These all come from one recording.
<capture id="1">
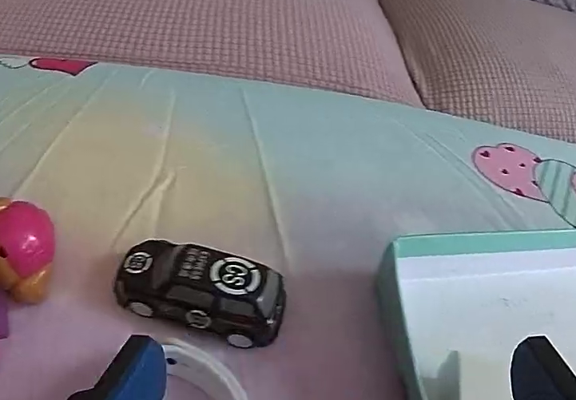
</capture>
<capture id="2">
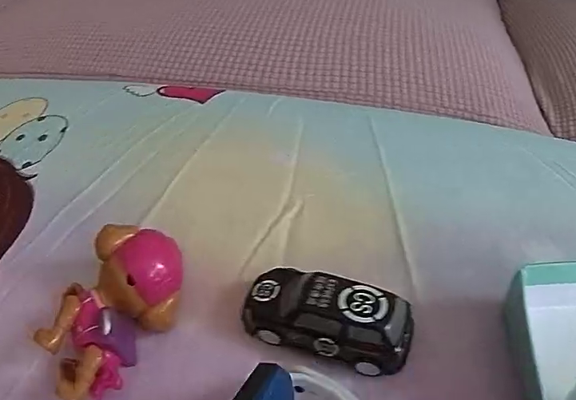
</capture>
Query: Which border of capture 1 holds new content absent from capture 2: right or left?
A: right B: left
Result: A: right
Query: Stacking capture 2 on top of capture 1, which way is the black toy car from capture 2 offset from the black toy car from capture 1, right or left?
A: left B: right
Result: B: right
